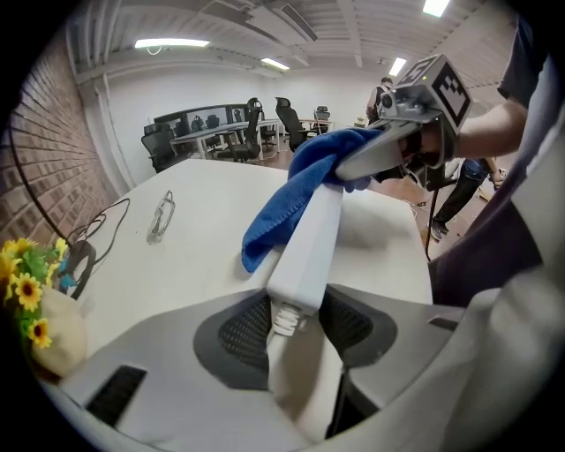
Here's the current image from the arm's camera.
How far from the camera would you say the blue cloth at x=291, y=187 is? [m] 0.130
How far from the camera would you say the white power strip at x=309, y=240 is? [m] 0.097
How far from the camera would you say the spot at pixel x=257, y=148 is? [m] 1.727
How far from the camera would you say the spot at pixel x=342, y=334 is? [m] 0.065
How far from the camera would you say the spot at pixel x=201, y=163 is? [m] 0.404
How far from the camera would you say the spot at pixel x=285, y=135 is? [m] 3.697
